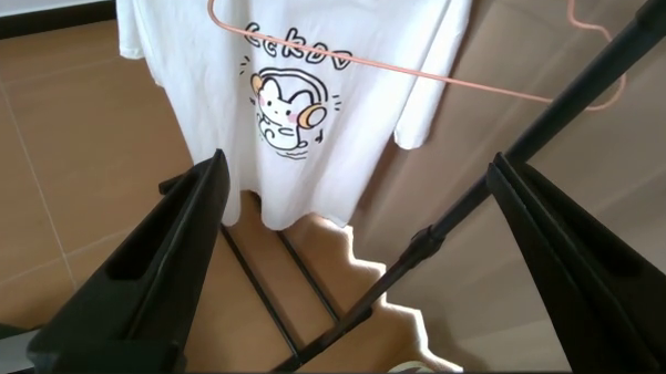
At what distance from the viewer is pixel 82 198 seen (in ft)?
4.112

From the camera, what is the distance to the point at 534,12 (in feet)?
1.668

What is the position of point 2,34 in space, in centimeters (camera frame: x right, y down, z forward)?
(-134.5, -62.1, 145.5)

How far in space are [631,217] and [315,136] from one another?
540mm

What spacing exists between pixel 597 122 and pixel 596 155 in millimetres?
59

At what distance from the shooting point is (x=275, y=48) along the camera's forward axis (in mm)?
554

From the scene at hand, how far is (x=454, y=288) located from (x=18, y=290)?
1.271 m

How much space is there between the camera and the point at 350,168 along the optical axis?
33.31 inches

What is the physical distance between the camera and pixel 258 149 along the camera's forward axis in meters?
0.776

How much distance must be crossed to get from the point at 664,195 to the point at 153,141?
1515 mm

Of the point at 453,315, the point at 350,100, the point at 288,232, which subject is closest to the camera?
the point at 350,100

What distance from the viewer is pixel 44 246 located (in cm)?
114.2

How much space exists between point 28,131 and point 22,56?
0.412 m

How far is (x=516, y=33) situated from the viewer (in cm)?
54.5

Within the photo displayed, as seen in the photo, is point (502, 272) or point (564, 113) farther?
point (502, 272)

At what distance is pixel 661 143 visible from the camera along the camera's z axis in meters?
0.461

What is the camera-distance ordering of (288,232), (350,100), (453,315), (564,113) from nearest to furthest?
1. (564,113)
2. (350,100)
3. (453,315)
4. (288,232)

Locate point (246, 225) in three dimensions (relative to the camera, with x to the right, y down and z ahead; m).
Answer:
(-0.315, 0.140, 1.328)

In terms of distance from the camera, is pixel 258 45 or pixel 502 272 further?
pixel 502 272

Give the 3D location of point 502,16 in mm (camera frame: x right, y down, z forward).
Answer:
(256, -258, 536)

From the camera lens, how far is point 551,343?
0.778 meters

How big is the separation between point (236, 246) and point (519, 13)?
1.080 m

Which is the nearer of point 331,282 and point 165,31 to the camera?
point 165,31
